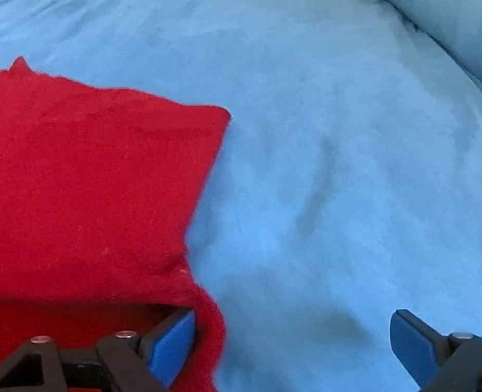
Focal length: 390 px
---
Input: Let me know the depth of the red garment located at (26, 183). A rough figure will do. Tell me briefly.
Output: Somewhere near 7 inches.
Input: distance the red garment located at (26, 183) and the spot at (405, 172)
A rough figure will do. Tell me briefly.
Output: About 9 inches, straight-line.
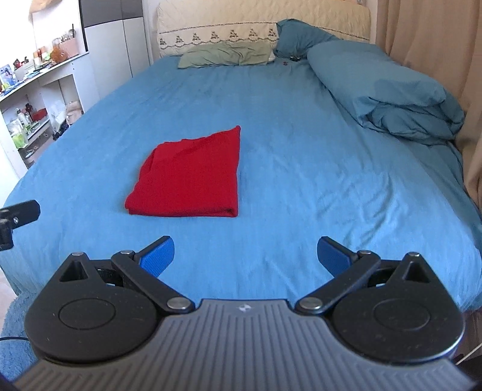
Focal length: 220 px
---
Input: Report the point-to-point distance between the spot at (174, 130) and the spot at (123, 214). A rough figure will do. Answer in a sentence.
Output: My estimate is 15 inches.
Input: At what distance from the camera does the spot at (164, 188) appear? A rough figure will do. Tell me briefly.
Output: Maybe 18 inches.
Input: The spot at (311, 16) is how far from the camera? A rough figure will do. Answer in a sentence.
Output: It's about 50 inches away.
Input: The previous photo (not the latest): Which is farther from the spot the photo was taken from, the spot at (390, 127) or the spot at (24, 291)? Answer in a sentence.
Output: That would be the spot at (390, 127).
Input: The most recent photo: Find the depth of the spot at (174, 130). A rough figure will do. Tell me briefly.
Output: Estimated at 28 inches.
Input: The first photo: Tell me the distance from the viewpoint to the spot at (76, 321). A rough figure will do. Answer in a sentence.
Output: It's about 5 inches away.
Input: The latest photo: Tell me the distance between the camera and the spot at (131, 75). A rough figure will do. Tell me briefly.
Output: Approximately 59 inches.
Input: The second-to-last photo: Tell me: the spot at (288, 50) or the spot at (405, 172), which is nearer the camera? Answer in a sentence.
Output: The spot at (405, 172) is nearer the lens.
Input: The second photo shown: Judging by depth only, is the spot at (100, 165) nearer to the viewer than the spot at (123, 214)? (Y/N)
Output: N
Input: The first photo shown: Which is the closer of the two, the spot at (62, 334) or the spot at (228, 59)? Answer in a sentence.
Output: The spot at (62, 334) sits closer.
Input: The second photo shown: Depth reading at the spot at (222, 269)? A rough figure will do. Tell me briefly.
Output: About 13 inches from the camera.
